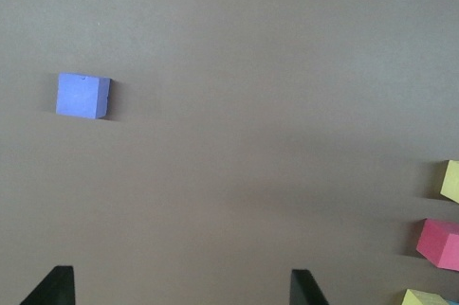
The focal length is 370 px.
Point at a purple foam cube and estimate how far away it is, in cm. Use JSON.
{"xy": [82, 93], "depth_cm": 52.4}
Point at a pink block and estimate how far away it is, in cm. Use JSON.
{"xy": [448, 244], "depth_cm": 56.6}
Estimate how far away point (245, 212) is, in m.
0.62
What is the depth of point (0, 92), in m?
0.58
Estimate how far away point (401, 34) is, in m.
0.56
